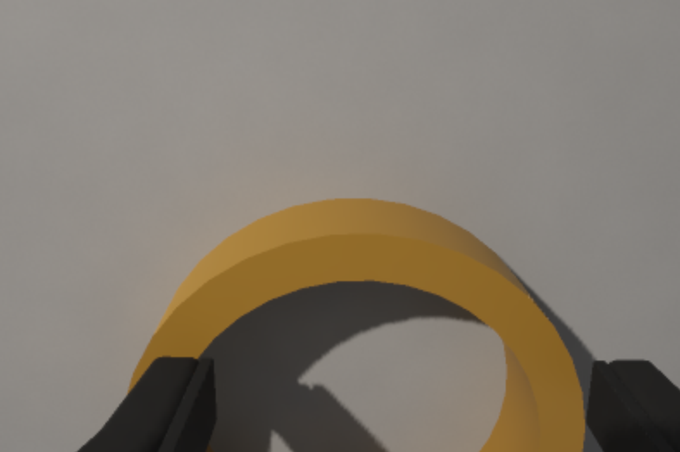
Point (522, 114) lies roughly 6.3 cm from the fingertips.
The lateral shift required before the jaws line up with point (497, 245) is 2.4 cm to the right.
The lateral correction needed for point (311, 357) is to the left.
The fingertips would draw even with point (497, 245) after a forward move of 2.9 cm.
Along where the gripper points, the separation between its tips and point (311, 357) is 2.8 cm.
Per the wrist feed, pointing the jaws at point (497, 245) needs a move up.
